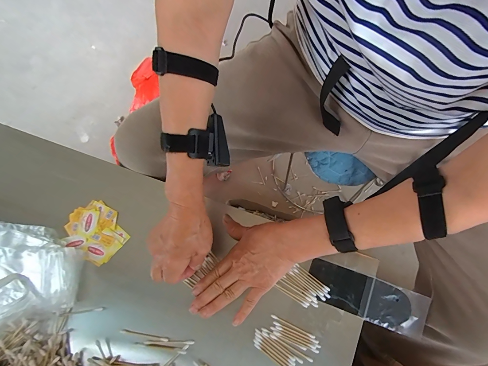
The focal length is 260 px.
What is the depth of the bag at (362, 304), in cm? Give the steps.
Opposite edges: (309, 271), (427, 314)
Actual size ~ 19.6 cm
Apparent size = sqrt((427 - 309)**2 + (314 - 271)**2) = 126 px
Distance = focal length * actual size / apparent size = 260 * 19.6 / 126 = 40.4 cm
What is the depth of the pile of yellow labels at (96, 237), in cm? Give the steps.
Opposite edges: (70, 213), (120, 248)
Actual size ~ 9.8 cm
Apparent size = sqrt((120 - 70)**2 + (248 - 213)**2) = 61 px
Distance = focal length * actual size / apparent size = 260 * 9.8 / 61 = 41.8 cm
